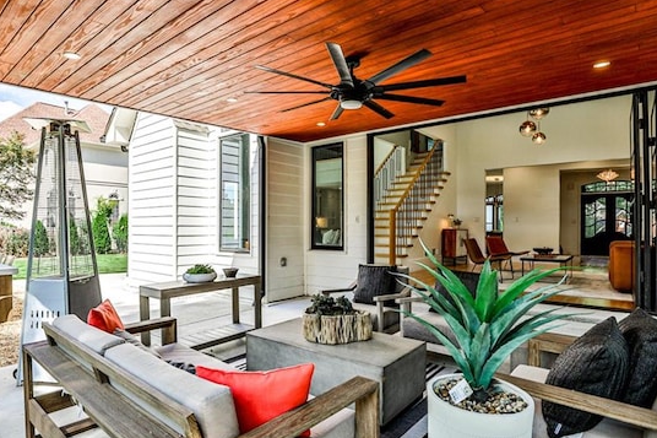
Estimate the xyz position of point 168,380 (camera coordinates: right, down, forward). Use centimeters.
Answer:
(-58, 58, 135)

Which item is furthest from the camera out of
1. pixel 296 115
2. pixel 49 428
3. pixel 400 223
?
pixel 400 223

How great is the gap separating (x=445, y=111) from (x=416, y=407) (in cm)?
397

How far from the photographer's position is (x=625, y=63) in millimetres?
3828

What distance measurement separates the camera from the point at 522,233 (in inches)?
477

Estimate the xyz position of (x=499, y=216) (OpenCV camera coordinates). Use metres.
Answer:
(6.80, -0.08, 15.69)

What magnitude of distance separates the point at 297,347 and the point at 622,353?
187 cm

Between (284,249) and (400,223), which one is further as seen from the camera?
(400,223)

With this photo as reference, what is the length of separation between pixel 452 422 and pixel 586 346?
0.89 m

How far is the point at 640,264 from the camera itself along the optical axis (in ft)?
14.3

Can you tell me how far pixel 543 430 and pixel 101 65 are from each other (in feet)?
14.1

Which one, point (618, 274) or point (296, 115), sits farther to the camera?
point (618, 274)

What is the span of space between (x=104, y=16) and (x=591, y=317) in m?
6.00

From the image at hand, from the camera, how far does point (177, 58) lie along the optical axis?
351cm

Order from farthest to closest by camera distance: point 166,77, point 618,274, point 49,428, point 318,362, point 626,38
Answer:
point 618,274
point 166,77
point 626,38
point 318,362
point 49,428

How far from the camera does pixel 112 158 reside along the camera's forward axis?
13548 mm

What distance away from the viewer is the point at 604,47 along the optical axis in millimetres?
3459

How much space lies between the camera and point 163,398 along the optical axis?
1277 millimetres

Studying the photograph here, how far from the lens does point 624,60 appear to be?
3768 mm

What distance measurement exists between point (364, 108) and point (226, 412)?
4.44 metres

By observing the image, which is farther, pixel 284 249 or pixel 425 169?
pixel 425 169

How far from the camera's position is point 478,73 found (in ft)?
13.1

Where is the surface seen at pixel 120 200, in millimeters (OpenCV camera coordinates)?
(-7205, -625, 13202)
